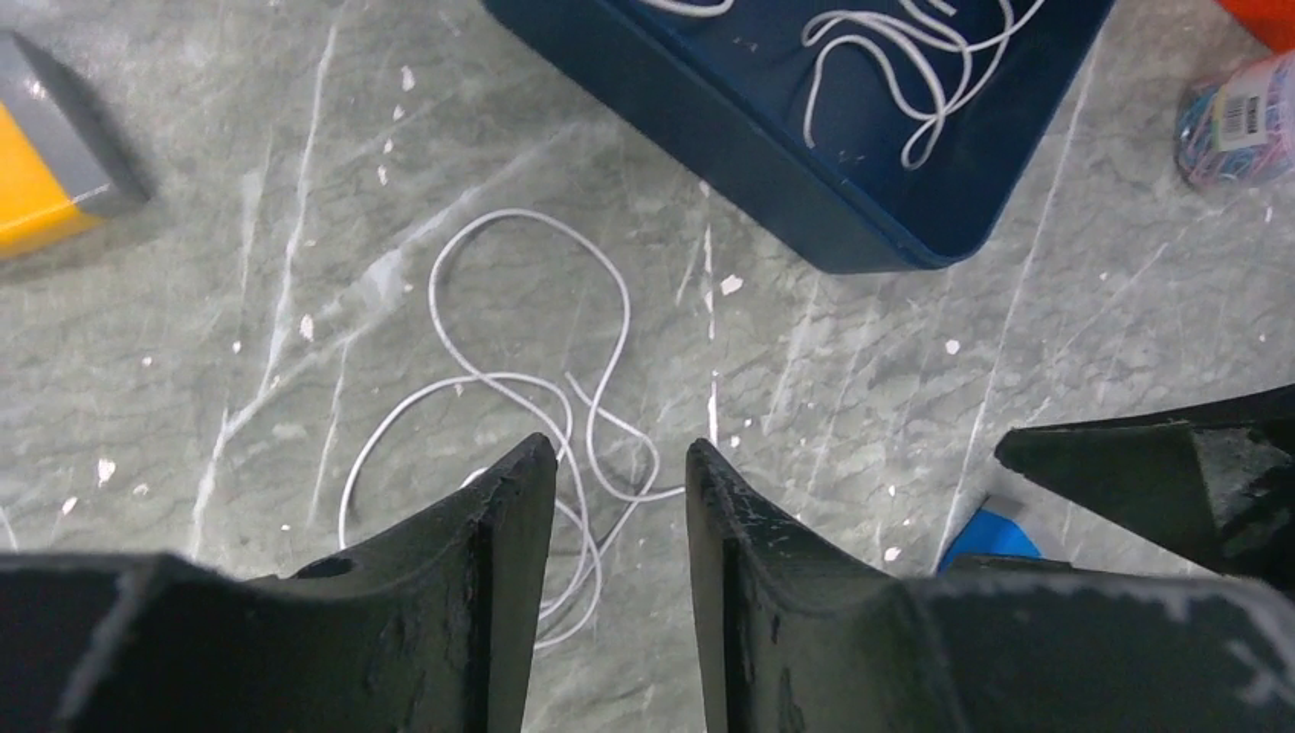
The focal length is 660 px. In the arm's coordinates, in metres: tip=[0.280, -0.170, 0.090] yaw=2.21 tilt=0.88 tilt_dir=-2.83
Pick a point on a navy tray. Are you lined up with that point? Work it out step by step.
Navy tray: pixel (703, 80)
Going straight down, the gripper lands at: (540, 404)
Offset right in the picture ≈ 0.034 m
Offset up in the picture ≈ 0.096 m
Picture right, in the arm's axes = (cos(yaw), sin(yaw)) = (cos(2.21), sin(2.21)) = (-0.597, 0.803)
Picture up, in the arm's axes = (-sin(yaw), cos(yaw)) = (-0.803, -0.597)
Move = offset right × picture right + offset up × picture up = 0.034 × (-0.597, 0.803) + 0.096 × (-0.803, -0.597) = (-0.097, -0.030) m
New position = tip + move = (0.280, -0.170) + (-0.097, -0.030) = (0.183, -0.200) m
Distance to move = √((-0.097)² + (-0.030)²) = 0.102 m
Lined up (within 0.02 m)? 0.102 ≥ 0.02, so no
